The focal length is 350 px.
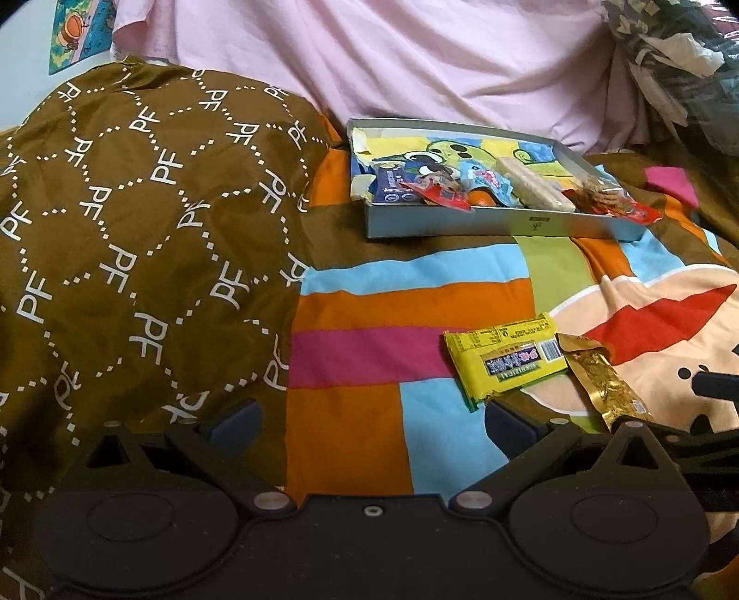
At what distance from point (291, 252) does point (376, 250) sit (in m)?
0.076

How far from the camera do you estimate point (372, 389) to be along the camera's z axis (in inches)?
8.73

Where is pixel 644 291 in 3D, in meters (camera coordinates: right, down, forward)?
(0.281, -0.029, 0.278)

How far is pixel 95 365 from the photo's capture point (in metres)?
0.170

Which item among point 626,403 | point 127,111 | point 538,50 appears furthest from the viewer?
point 538,50

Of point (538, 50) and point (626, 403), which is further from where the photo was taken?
point (538, 50)

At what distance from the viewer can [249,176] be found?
251 mm

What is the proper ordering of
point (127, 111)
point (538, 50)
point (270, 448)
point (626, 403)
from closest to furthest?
point (270, 448), point (626, 403), point (127, 111), point (538, 50)

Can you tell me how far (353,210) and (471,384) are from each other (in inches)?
8.17

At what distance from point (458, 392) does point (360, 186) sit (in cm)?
18.0

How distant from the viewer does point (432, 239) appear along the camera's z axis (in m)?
0.310

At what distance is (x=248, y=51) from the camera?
0.365 m

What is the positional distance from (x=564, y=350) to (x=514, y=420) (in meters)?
0.178

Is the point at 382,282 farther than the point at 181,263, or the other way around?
the point at 382,282

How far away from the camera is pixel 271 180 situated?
261 millimetres

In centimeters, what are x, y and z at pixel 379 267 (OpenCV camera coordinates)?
(0.5, -4.5, 29.9)

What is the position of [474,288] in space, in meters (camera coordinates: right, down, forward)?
(0.081, -0.025, 0.272)

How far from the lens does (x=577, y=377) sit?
0.761 ft

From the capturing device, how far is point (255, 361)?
197mm

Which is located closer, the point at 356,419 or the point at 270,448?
the point at 270,448

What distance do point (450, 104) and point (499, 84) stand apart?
3.74 inches

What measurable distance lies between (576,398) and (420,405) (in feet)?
0.408

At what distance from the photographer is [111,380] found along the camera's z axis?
0.167m
